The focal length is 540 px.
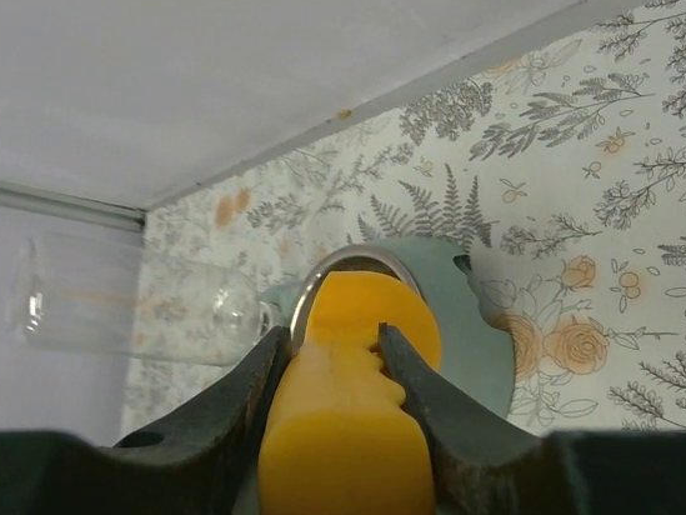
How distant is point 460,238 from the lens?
0.352 m

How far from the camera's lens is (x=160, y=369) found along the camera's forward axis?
667mm

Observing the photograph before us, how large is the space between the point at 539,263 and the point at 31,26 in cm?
37.6

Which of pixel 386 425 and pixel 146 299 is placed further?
pixel 146 299

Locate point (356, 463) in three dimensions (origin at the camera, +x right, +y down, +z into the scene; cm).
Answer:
(0.2, 2.9, 7.6)

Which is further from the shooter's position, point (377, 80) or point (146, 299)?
point (377, 80)

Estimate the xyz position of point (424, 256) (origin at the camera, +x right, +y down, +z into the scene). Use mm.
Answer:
(48, 0, 323)

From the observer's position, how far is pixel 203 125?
1.727 feet

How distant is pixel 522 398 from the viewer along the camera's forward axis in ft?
0.979

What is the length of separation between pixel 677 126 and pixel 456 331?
14.8 centimetres

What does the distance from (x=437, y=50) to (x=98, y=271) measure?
27.0cm

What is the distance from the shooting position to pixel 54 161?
0.644m

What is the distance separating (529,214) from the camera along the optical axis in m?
0.317

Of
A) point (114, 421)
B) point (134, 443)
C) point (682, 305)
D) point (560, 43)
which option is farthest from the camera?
point (114, 421)

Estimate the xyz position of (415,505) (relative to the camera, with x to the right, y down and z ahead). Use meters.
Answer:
(0.010, 0.034, 0.073)

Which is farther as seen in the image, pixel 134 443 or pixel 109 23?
pixel 109 23

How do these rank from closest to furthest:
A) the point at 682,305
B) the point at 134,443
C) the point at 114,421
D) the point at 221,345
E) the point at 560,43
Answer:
the point at 134,443, the point at 682,305, the point at 560,43, the point at 221,345, the point at 114,421

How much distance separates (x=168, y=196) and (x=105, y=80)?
30.5cm

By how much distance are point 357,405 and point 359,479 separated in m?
0.012

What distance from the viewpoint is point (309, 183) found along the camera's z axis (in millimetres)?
491

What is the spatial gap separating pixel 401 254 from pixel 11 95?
39.4cm

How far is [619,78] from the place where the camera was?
291 millimetres

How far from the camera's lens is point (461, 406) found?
8.9 cm
